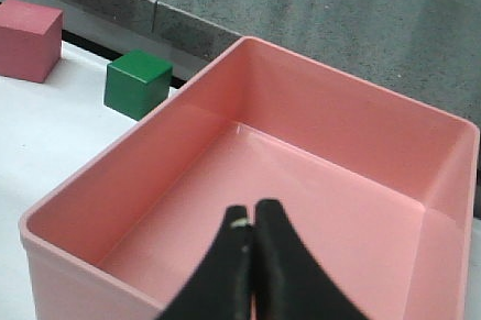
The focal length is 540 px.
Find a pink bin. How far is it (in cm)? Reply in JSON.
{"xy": [369, 168], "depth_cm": 54.6}
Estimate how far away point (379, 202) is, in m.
0.53
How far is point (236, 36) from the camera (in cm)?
55.8
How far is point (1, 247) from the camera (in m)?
0.40
